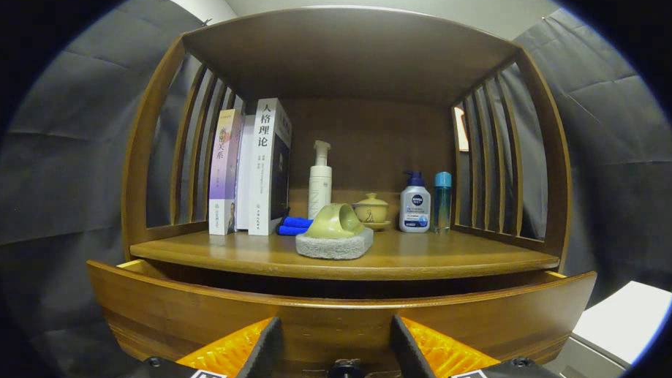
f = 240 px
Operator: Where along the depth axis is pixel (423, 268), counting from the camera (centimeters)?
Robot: 19.4 cm
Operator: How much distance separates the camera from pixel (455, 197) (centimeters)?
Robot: 51.6 cm
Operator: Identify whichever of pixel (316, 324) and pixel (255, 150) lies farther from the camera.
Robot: Pixel (255, 150)
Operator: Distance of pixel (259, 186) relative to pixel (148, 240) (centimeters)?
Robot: 19.8 cm
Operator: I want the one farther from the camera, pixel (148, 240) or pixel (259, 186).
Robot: Pixel (259, 186)
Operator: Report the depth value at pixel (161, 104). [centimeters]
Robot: 25.3 cm
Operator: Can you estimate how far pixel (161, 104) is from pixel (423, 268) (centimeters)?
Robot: 40.4 cm
